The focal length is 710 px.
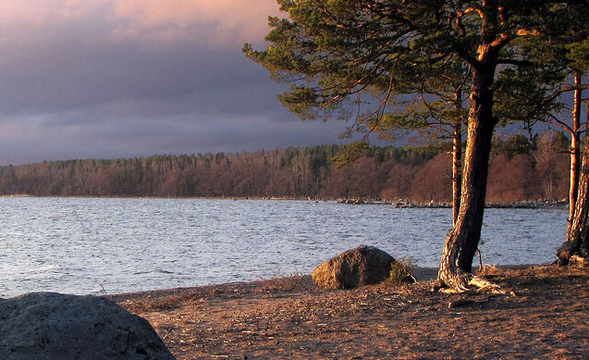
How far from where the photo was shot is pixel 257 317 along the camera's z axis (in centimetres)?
1197

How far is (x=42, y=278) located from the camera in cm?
2377

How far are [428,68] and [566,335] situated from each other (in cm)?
567

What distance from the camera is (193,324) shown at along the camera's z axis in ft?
39.1

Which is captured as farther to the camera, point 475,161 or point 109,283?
point 109,283

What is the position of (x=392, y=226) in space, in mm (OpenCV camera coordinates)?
(7607, 3543, 56520)

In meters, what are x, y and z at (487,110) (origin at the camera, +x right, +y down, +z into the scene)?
(3.67, -1.33, 13.69)

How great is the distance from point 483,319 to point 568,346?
6.23 feet

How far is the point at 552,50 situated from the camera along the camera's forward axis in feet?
43.7

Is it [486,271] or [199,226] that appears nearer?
[486,271]

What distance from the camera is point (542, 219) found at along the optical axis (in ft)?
228

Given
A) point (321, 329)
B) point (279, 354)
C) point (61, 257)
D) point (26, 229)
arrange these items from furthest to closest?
point (26, 229), point (61, 257), point (321, 329), point (279, 354)

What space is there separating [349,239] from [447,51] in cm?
3019

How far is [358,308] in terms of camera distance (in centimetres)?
1210

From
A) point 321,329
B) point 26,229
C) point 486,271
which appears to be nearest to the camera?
point 321,329

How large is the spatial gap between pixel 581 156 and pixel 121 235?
32325 millimetres

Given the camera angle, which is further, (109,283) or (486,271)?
(109,283)

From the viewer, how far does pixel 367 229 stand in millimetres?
52277

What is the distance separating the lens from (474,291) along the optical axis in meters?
12.7

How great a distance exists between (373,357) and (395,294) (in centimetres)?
496

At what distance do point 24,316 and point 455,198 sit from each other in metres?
13.4

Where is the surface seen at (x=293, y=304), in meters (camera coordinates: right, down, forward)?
(-0.03, 2.31, 13.65)

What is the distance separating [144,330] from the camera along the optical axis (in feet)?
23.0
